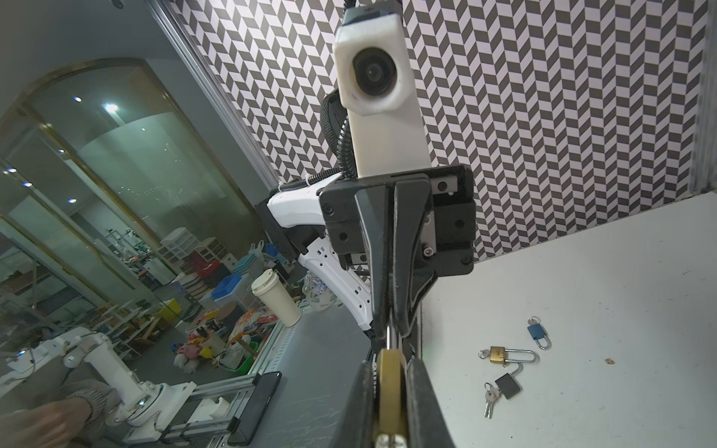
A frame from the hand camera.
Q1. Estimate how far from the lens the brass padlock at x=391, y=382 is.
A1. Somewhere near 8.3 centimetres.

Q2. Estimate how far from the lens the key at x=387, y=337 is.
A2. Somewhere near 10.6 centimetres.

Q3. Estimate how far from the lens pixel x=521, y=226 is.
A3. Somewhere near 72.5 centimetres.

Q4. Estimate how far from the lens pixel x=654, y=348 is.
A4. Somewhere near 39.6 centimetres.

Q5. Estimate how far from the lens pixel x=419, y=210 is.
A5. Somewhere near 13.9 centimetres.

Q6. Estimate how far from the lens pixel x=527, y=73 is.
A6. Somewhere near 54.2 centimetres.

